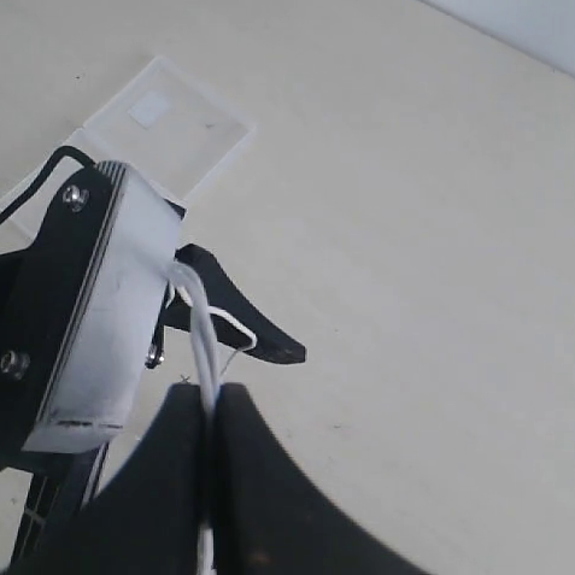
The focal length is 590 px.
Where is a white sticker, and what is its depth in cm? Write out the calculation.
Pixel: (152, 105)
Edge pixels: (137, 121), (162, 95)
Size in the image = √((162 - 137)² + (121 - 95)²) = 36 px
Actual size ≈ 3.3 cm
Depth = focal length × actual size / size in the image = 590 × 3.3 / 36 = 54.1 cm
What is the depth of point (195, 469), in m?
0.090
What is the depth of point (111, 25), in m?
0.569
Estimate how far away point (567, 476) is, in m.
0.394
